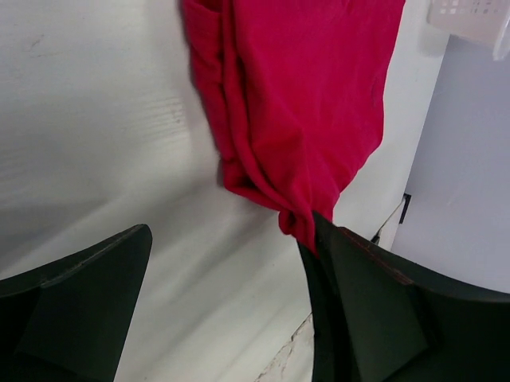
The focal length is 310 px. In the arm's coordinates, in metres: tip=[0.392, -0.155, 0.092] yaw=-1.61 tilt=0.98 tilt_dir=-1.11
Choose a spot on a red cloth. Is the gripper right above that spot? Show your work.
Red cloth: pixel (289, 72)
Going straight down, the gripper lands at: (159, 195)
Gap right in the picture ≈ 0.100 m
Gap up in the picture ≈ 0.062 m
Picture right, in the arm's axes = (cos(yaw), sin(yaw)) = (cos(-1.61), sin(-1.61)) = (-0.039, -0.999)
Picture up, in the arm's axes = (-sin(yaw), cos(yaw)) = (0.999, -0.039)
Move = gap right · picture right + gap up · picture up = 0.100 · (-0.039, -0.999) + 0.062 · (0.999, -0.039) = (0.058, -0.102) m
Goal = tip + move = (0.392, -0.155) + (0.058, -0.102) = (0.450, -0.257) m
Distance to move = √(0.058² + (-0.102)²) = 0.117 m
Lined up (within 0.02 m)? 0.117 ≥ 0.02, so no
